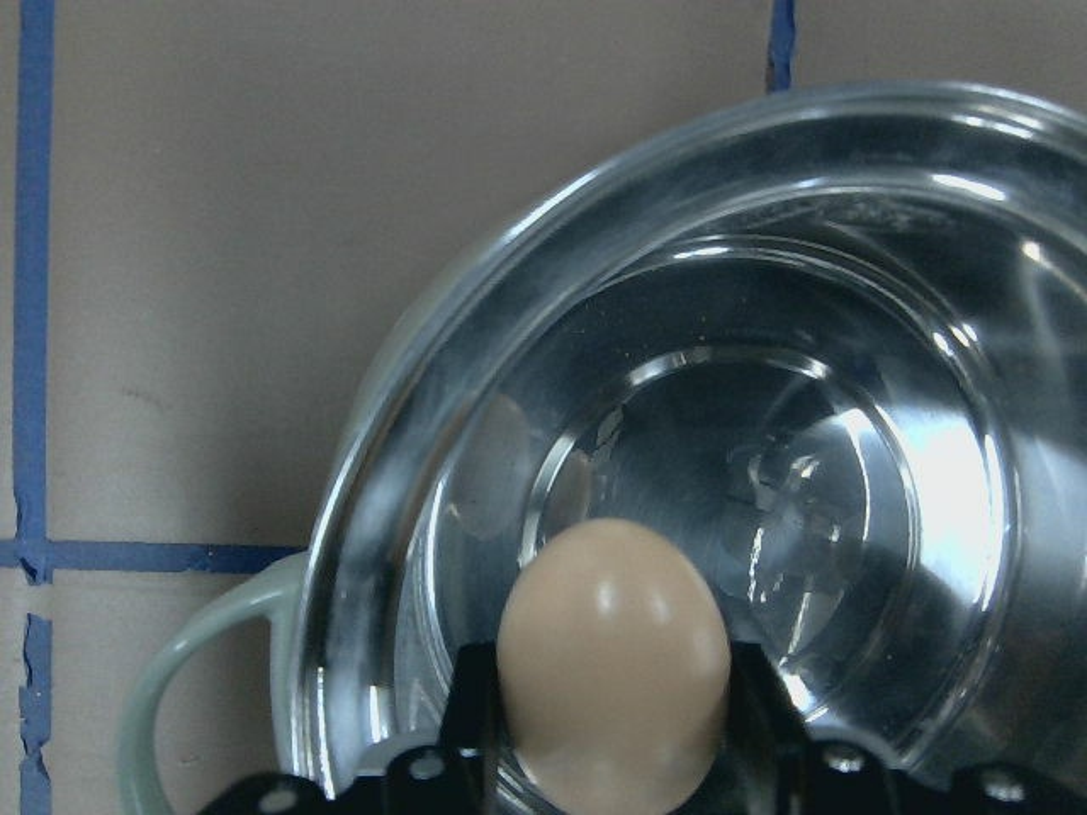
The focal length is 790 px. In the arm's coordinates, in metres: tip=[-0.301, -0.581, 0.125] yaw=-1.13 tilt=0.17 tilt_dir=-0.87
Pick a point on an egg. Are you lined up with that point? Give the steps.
Egg: pixel (613, 640)
Going straight down, the gripper lands at: (609, 692)
Offset right in the picture ≈ -0.006 m
Offset up in the picture ≈ 0.023 m
Picture right, in the arm's axes = (cos(yaw), sin(yaw)) = (cos(-1.13), sin(-1.13)) = (0.427, -0.904)
Picture up, in the arm's axes = (-sin(yaw), cos(yaw)) = (0.904, 0.427)
Move = offset right · picture right + offset up · picture up = -0.006 · (0.427, -0.904) + 0.023 · (0.904, 0.427) = (0.018, 0.015) m
Goal = tip + move = (-0.301, -0.581) + (0.018, 0.015) = (-0.283, -0.566) m
Length of the move = √(0.018² + 0.015²) = 0.023 m
Lined up (within 0.02 m)? 0.023 ≥ 0.02, so no
